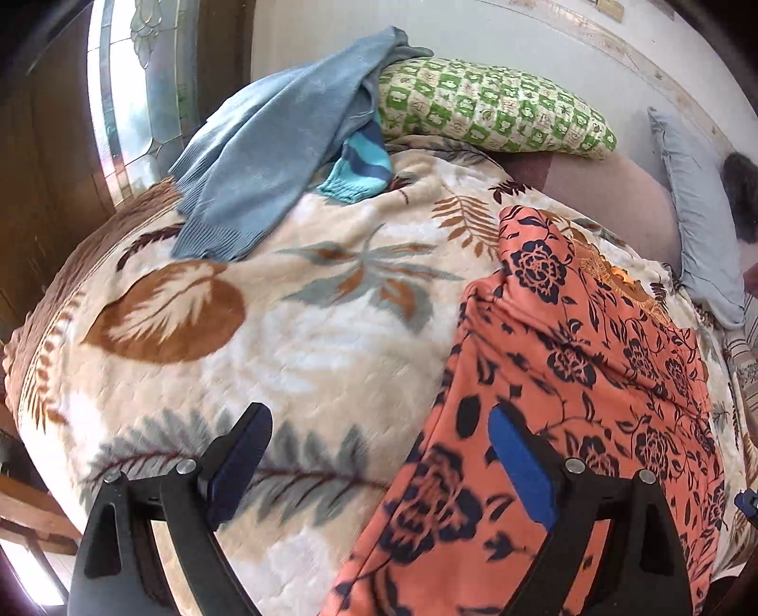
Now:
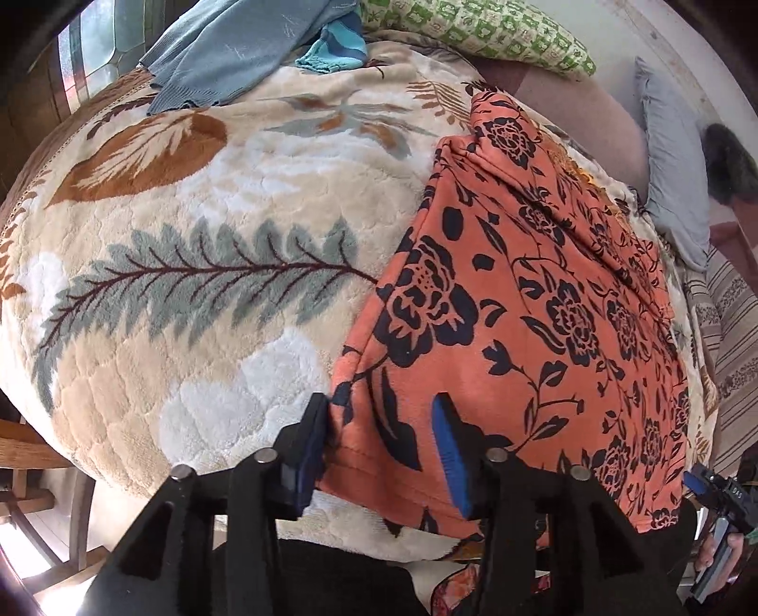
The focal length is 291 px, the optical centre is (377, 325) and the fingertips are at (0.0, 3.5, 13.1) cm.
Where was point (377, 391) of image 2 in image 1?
[379, 584]
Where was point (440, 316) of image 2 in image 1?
[444, 519]
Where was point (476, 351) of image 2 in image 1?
[478, 544]
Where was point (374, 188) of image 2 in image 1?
[389, 386]
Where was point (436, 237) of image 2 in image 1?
[447, 441]
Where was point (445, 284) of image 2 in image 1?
[452, 489]
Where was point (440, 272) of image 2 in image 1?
[448, 480]
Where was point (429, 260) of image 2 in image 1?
[437, 471]
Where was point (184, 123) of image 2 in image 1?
[202, 287]
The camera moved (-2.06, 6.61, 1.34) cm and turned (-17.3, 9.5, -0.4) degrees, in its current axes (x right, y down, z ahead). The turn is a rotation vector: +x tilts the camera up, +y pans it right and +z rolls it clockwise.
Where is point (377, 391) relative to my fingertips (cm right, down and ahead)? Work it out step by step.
Same point in image 1: (379, 584)
Lens distortion: too large to triangulate
Depth ≈ 12.2 cm
Right of the camera = (x - centre x) * depth / focal length = (377 - 377) * 12.2 / 291 = 0.0 cm
Down from the camera = (y - centre y) * depth / focal length = (391 - 325) * 12.2 / 291 = 2.8 cm
Offset = (right, down, depth) - fingertips = (0.0, 2.8, 12.2) - (0.0, 3.5, 13.1) = (0.0, -0.7, -0.9) cm
Between the fingers? yes
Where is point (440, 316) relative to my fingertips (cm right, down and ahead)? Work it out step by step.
Same point in image 1: (444, 519)
Lens distortion: too large to triangulate
Depth ≈ 14.4 cm
Right of the camera = (x - centre x) * depth / focal length = (440 - 377) * 14.4 / 291 = 3.1 cm
Down from the camera = (y - centre y) * depth / focal length = (316 - 325) * 14.4 / 291 = -0.4 cm
Offset = (right, down, depth) - fingertips = (3.1, -0.4, 14.4) - (0.0, 3.5, 13.1) = (3.1, -3.9, 1.3) cm
Between the fingers? no
